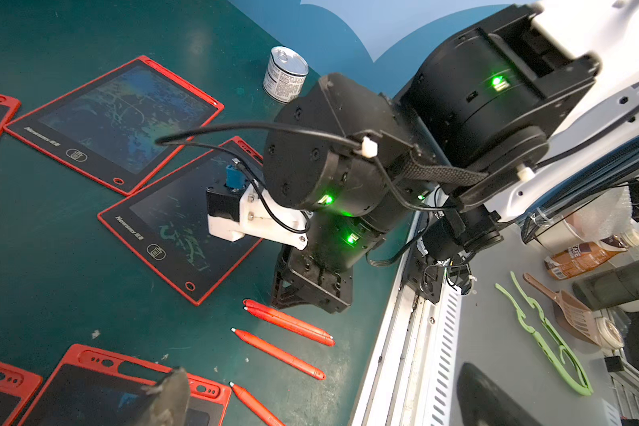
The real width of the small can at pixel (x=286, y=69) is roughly three inches.
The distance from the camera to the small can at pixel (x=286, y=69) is nineteen inches.
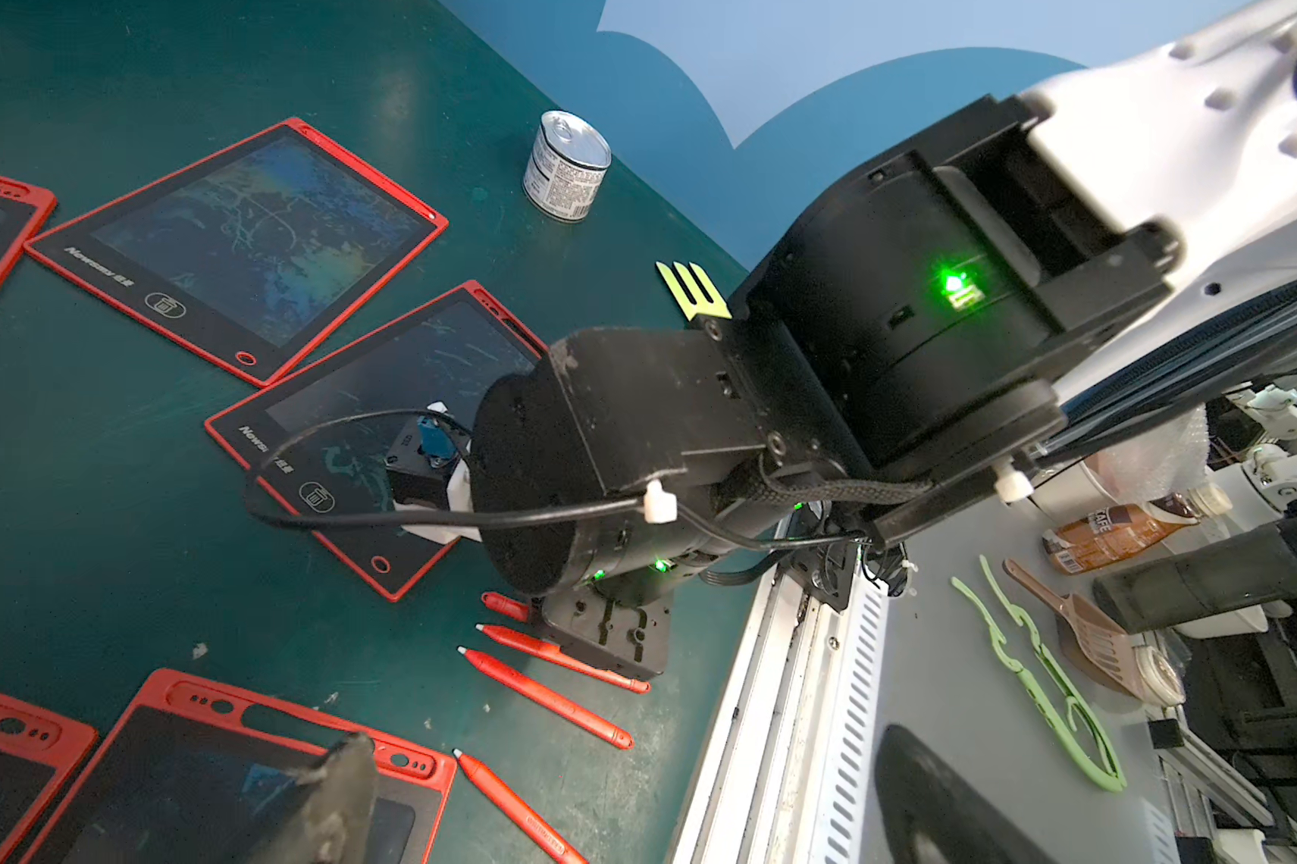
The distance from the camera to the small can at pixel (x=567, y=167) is nineteen inches.
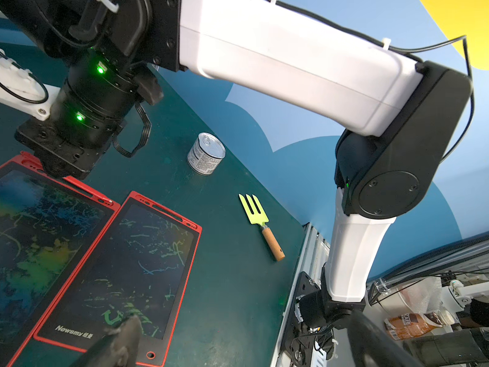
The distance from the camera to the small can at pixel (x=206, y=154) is eighteen inches.
